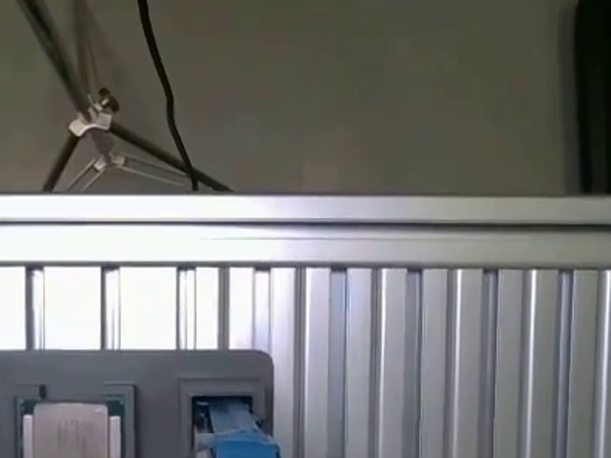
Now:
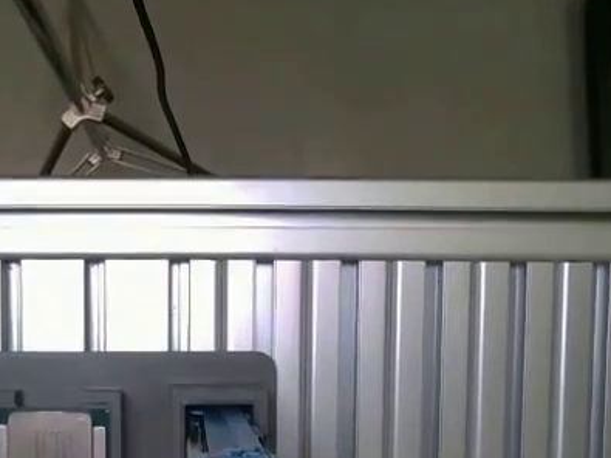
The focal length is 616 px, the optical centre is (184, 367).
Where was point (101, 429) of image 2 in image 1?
[116, 418]
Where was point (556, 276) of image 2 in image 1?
[524, 282]
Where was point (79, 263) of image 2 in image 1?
[96, 270]
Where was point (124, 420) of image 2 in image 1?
[137, 410]
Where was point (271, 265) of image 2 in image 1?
[268, 272]
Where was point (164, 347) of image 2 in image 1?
[173, 345]
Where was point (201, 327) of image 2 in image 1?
[206, 327]
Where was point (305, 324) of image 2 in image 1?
[299, 325]
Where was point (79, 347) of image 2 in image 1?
[96, 345]
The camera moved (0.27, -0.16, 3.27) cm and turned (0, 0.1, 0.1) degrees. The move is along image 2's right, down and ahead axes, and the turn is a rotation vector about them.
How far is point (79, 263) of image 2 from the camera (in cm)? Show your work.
Match in image 1: (96, 270)
Lens distortion: small
Corrected for the turn = (96, 270) rotated by (0, -0.1, -0.1) degrees = (95, 270)
Shift in x = 95 − 79 = 16 px
Pixels from centre = 95 − 184 = -89 px
Depth = (focal length × move right − pixels from centre × move ahead) ÷ shift = (616 × 0.27 − (-89) × 3.27) ÷ 16 = (166.32 − (-291.03)) ÷ 16 = 457.35 ÷ 16 = 28.6 cm
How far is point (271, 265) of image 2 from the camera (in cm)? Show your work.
Match in image 1: (268, 272)
Lens distortion: small
Corrected for the turn = (268, 272) rotated by (0, -0.1, -0.1) degrees = (267, 272)
Shift in y = 272 − 265 = 7 px, too small to triangulate
Estimated depth ≈ 28.8 cm
